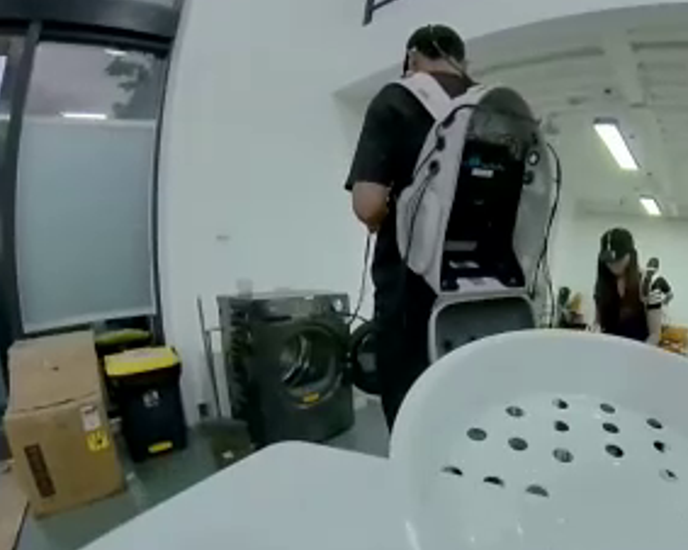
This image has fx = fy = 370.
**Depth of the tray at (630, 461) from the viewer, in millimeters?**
Approx. 106mm

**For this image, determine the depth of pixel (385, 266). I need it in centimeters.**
Approx. 94.7cm

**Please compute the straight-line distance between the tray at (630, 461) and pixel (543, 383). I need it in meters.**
Approx. 0.054m

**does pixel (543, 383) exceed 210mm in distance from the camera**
No

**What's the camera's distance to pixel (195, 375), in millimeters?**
Approx. 2476mm

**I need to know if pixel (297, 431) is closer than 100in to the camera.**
Yes

